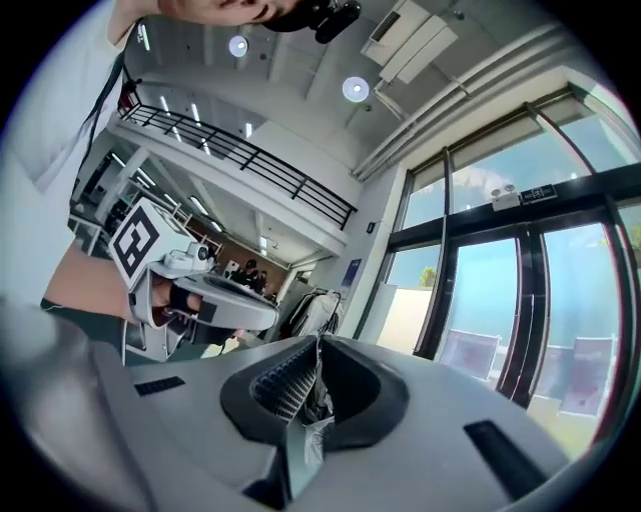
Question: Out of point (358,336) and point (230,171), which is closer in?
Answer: The nearer one is point (358,336).

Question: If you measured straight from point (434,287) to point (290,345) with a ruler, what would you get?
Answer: That's roughly 1.70 metres.

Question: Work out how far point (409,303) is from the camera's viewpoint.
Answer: It's 1.57 metres away.

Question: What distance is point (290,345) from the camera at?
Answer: The depth is 0.09 metres.

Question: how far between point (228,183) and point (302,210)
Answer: Straight line: 1.61 metres.

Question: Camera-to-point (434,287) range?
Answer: Maybe 1.30 metres.

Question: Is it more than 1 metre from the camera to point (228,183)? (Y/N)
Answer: Y.

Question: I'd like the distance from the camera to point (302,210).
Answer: Around 2.98 metres.

